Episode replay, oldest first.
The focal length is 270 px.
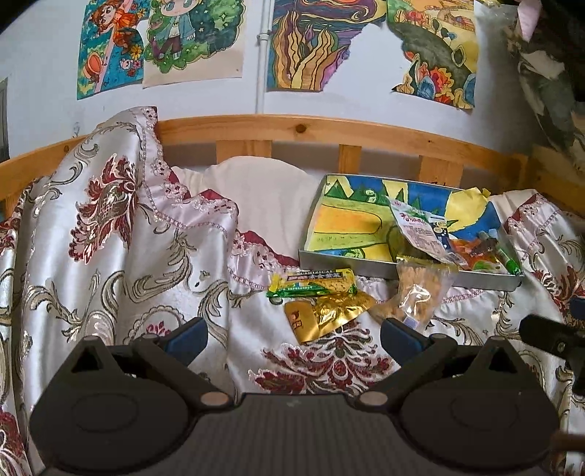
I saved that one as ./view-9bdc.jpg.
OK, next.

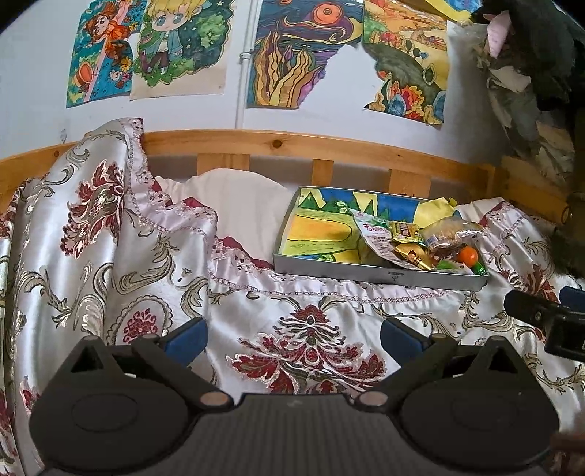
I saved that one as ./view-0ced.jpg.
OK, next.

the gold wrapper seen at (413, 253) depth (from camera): 14.8 inches
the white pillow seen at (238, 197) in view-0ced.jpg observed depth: 19.6 inches
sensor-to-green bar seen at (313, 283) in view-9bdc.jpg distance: 12.8 inches
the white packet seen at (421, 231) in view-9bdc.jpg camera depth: 14.2 inches
